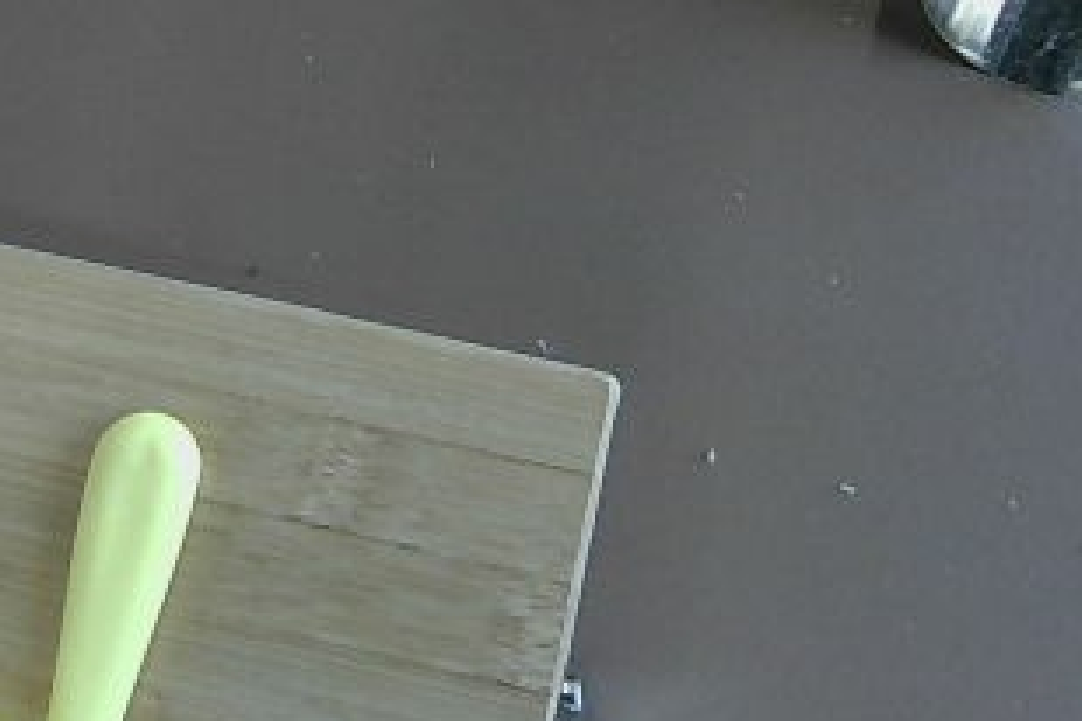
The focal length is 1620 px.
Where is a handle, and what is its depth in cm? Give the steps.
Location: (141, 491)
Opposite edges: (61, 631), (145, 655)
Size in the image = √((145 − 61)² + (655 − 631)²) = 87 px
Real size ≈ 1.8 cm
Depth = focal length × real size / size in the image = 1620 × 1.8 / 87 = 33.5 cm
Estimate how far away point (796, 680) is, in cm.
33.9
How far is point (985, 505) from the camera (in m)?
0.339
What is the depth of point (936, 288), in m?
0.344
